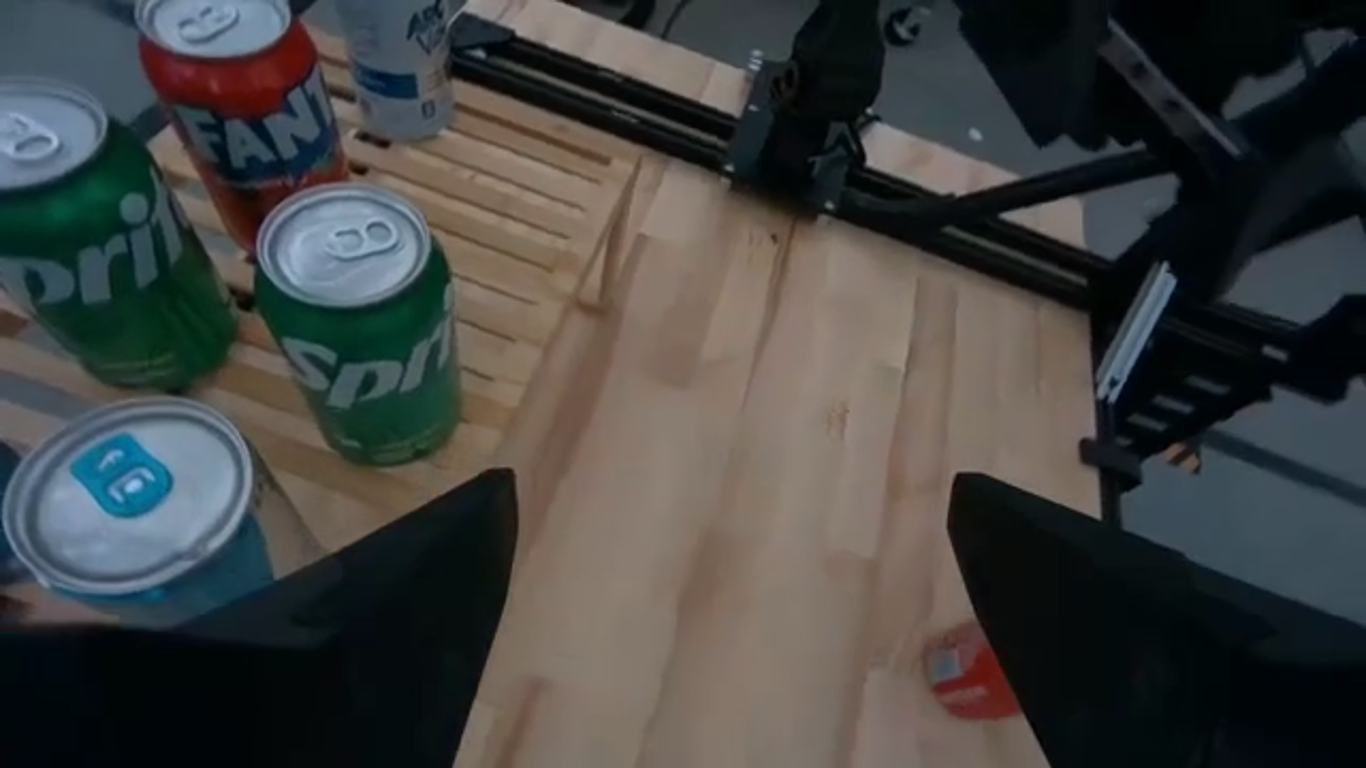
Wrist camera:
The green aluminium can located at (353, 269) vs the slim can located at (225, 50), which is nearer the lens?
the green aluminium can
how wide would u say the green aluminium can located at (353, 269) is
62 mm
